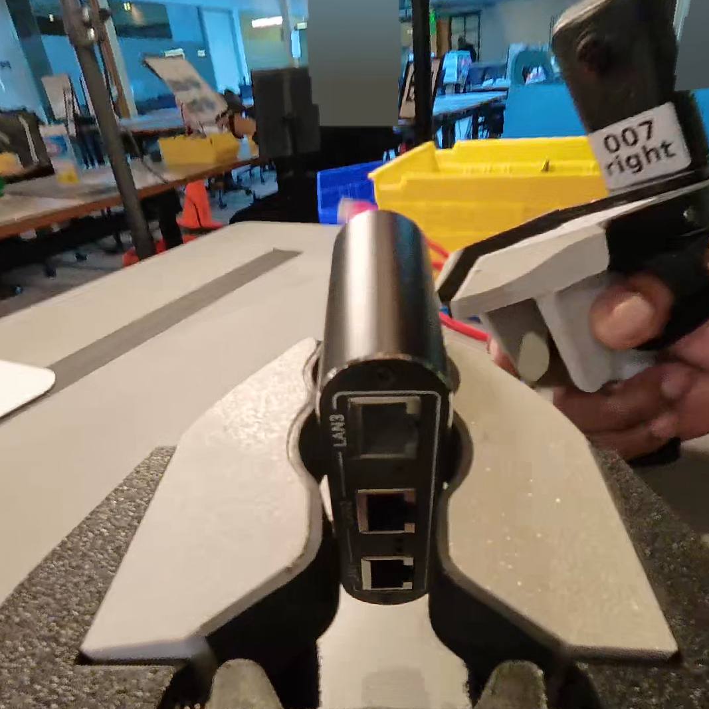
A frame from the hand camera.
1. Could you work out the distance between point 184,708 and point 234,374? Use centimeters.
Somewhere around 34.5 centimeters.
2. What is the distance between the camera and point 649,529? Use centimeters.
The depth is 7.4 centimeters.
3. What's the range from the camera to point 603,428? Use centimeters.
I'd say 23.5 centimeters.
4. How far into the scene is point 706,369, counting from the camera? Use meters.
It's 0.222 meters away.
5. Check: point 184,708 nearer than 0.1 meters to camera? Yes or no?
yes
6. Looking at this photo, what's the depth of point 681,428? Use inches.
9.2 inches from the camera.
